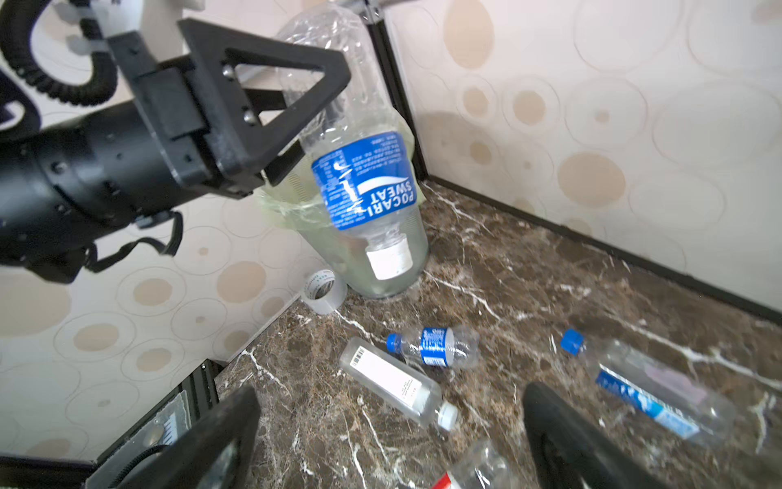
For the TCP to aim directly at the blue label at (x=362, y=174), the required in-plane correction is 15 mm to the left and 46 mm up.
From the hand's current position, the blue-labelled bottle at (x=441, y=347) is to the right.
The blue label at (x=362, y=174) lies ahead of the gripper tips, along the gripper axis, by 108 mm.
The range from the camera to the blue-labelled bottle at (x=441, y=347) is 428 mm.
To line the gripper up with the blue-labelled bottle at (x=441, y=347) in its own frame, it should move 83 mm to the right and 243 mm down.
